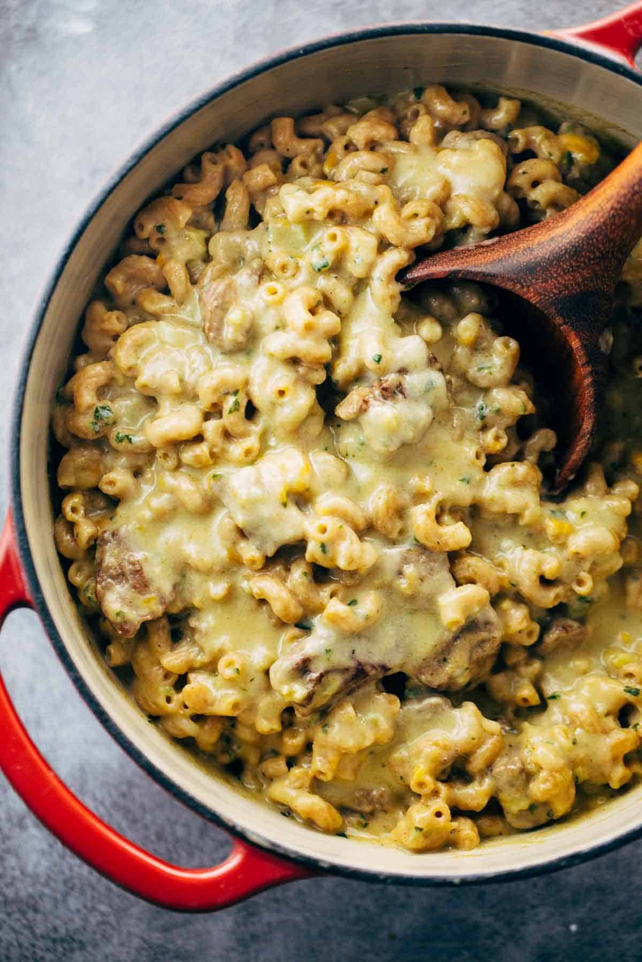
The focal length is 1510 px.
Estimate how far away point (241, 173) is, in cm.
53.7
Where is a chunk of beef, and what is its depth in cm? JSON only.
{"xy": [325, 668], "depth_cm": 49.8}
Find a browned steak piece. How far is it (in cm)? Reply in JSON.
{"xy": [125, 585], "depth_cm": 51.1}
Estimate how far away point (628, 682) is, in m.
0.523
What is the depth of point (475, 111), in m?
0.533
